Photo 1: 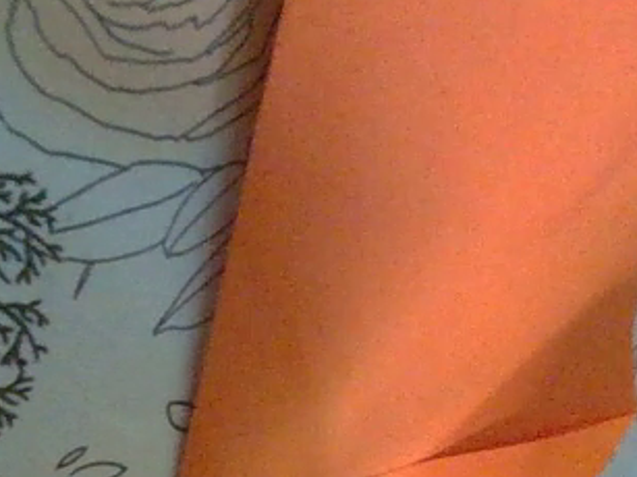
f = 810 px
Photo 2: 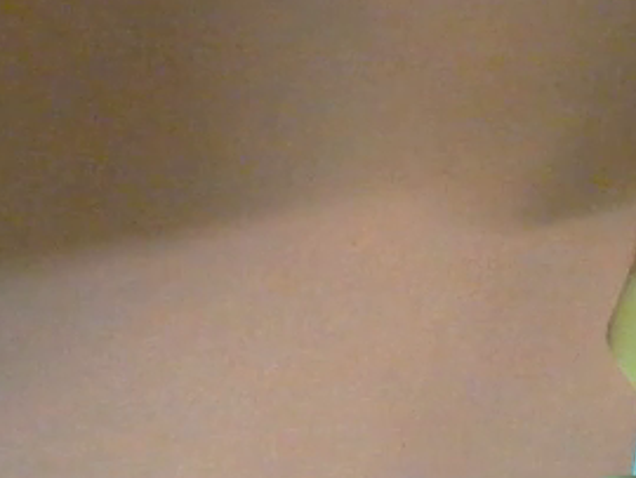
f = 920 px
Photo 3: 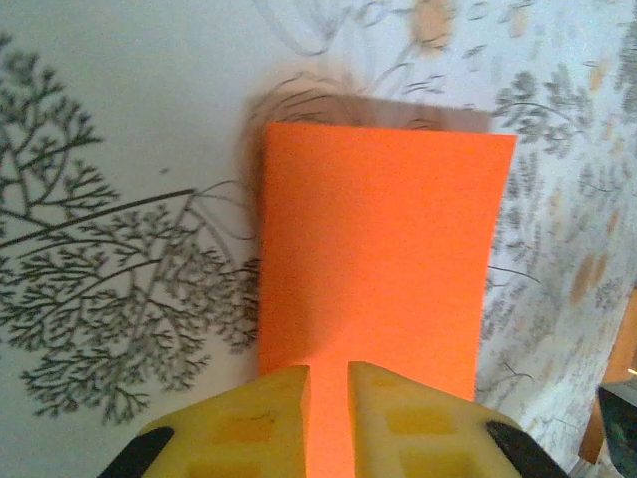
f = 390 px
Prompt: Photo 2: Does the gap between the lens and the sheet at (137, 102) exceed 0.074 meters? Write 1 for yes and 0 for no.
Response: 1

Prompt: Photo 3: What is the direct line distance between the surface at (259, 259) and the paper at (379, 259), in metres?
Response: 0.028

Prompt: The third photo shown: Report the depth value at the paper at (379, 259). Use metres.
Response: 0.092

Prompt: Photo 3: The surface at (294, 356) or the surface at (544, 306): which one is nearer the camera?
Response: surface at (294, 356)

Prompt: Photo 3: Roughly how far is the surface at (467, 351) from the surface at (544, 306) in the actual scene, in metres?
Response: 0.129

